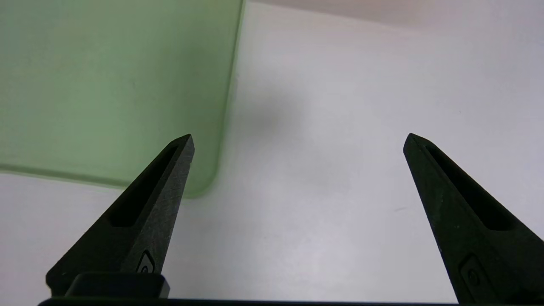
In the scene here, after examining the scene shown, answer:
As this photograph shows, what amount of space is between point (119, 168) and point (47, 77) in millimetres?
124

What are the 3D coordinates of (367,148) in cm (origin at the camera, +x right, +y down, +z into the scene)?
(10.2, -0.6, 30.2)

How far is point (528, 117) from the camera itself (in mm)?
311

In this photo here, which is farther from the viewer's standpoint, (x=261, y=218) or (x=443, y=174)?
(x=261, y=218)

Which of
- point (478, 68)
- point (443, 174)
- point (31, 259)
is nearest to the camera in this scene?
point (443, 174)

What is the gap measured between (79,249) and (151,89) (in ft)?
0.86

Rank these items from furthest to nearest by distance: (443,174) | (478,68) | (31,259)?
(478,68), (31,259), (443,174)

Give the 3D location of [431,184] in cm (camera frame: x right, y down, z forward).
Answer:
(5.5, 1.0, 9.6)

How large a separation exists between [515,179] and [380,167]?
155 mm

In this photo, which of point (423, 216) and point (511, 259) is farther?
point (423, 216)

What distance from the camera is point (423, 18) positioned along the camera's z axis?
31.2 cm

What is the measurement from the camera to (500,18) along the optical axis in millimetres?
316

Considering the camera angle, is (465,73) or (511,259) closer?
(511,259)

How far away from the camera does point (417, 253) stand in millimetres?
298

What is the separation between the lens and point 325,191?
29.8 cm

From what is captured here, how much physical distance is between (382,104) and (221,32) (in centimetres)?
19.4

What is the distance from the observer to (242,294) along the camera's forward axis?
289 mm

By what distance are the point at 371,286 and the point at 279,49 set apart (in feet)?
0.90

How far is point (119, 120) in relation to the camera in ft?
0.96

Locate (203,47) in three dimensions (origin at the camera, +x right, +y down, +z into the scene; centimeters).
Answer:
(-7.7, -11.7, 29.9)

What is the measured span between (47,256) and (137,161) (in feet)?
0.44

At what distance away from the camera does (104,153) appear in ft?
0.95

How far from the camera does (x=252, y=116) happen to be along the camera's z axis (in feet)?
0.98
